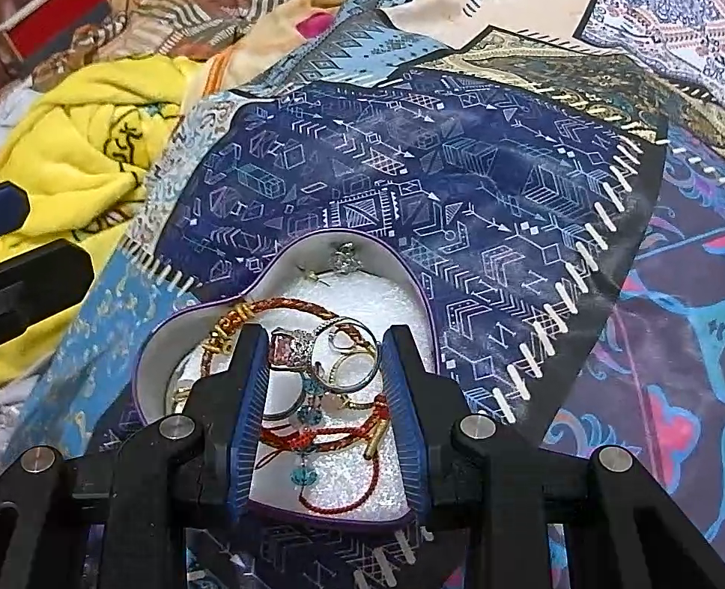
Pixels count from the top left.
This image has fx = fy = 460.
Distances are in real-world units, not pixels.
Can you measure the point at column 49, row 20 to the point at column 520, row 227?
The distance is about 44.5 inches.
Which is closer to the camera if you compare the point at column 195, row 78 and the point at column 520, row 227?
the point at column 520, row 227
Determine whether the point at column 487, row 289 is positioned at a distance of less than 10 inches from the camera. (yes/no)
yes
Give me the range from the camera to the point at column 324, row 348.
The camera is 6.0 inches from the point at column 324, row 348.
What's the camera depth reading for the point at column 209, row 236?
I'd say 8.3 inches.
